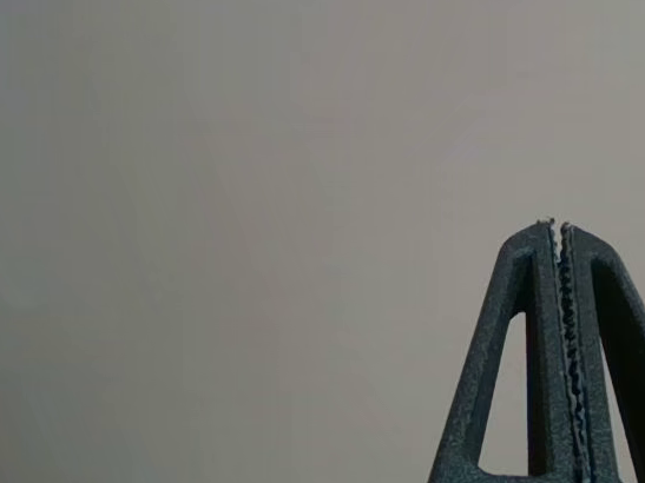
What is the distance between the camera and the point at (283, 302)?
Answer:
about 712 mm
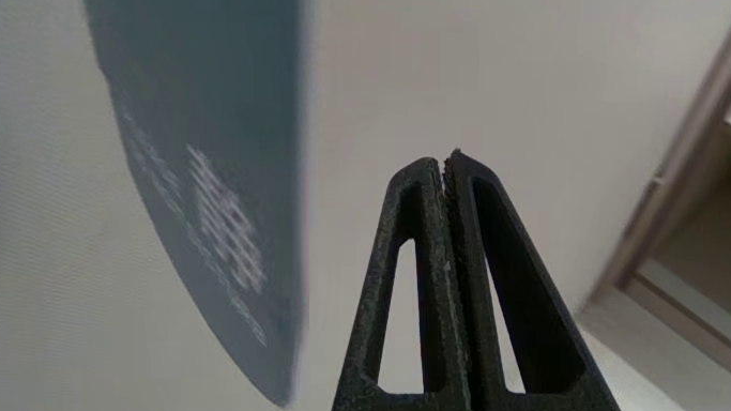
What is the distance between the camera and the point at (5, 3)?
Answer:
about 187 mm
